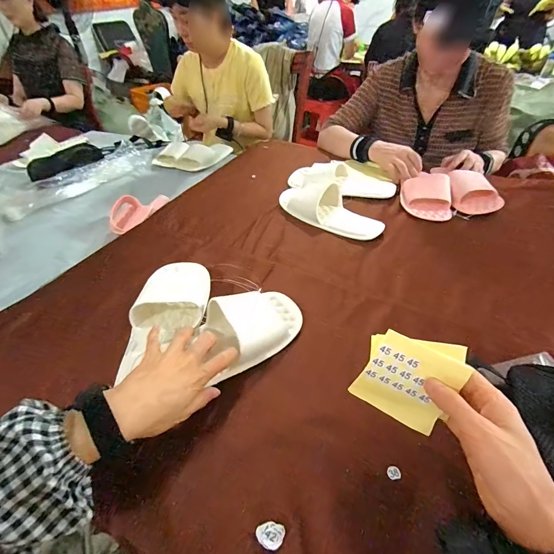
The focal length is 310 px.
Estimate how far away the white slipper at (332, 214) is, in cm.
66.2
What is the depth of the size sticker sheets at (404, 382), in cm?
29.9
